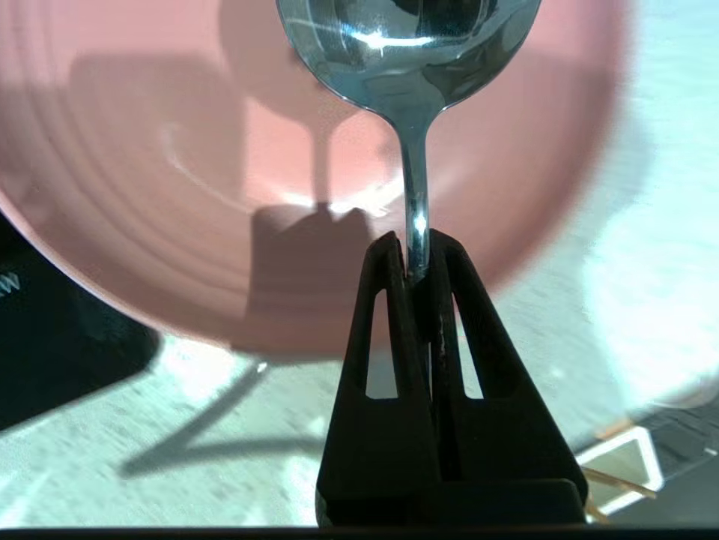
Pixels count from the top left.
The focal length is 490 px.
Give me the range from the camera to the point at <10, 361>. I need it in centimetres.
around 15.9 centimetres
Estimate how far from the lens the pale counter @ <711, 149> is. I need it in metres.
around 0.185 metres
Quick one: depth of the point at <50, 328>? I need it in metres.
around 0.159 metres
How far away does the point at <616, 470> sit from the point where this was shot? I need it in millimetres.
around 545 millimetres
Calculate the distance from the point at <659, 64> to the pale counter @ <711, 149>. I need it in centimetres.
around 3.9 centimetres
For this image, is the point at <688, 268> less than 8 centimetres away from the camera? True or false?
false
